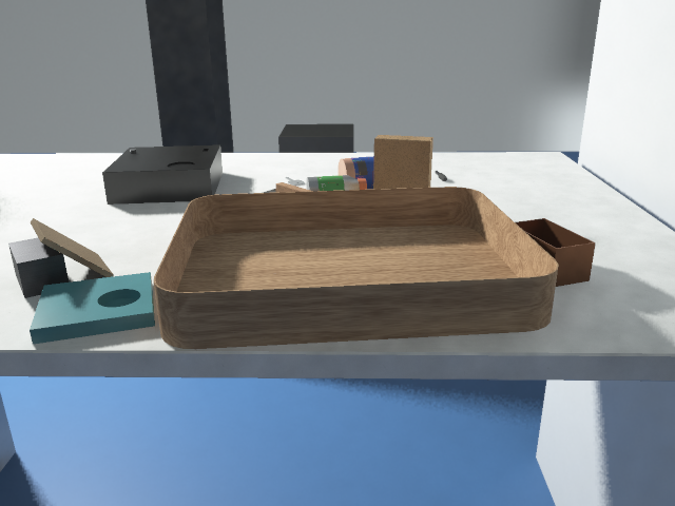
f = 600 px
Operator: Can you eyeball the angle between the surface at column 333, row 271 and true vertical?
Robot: 90 deg
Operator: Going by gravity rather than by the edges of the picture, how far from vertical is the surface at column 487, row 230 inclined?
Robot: 0 deg
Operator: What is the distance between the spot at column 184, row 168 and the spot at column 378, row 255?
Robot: 40.7 centimeters
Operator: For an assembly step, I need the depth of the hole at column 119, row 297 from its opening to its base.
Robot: 1.1 centimeters
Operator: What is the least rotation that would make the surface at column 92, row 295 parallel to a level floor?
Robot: 1 deg
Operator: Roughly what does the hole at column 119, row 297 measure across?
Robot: 4.4 centimeters
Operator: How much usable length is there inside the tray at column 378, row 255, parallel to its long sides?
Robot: 39.9 centimeters
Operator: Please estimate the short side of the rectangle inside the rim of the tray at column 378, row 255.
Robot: 31.4 centimeters
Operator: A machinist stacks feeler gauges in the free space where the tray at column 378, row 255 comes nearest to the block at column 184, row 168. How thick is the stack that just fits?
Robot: 17.0 centimeters
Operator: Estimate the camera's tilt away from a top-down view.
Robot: 68 deg
